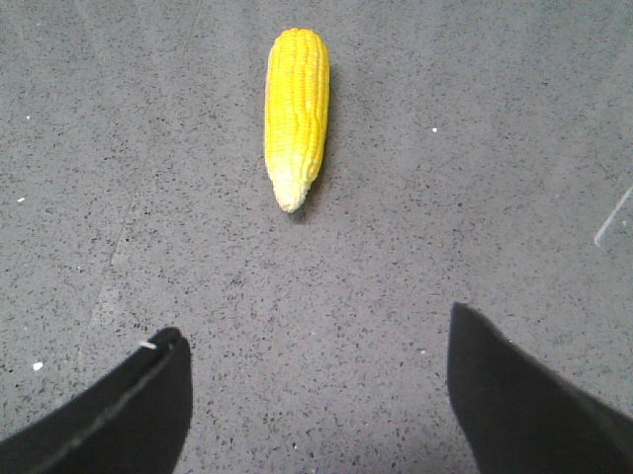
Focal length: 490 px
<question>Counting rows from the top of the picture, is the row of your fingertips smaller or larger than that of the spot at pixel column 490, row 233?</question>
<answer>larger</answer>
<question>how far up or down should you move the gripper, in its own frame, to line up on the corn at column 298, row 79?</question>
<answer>up: 4.5 cm</answer>
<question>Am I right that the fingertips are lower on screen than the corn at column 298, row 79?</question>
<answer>yep</answer>
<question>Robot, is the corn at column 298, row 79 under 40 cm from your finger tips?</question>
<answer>yep</answer>
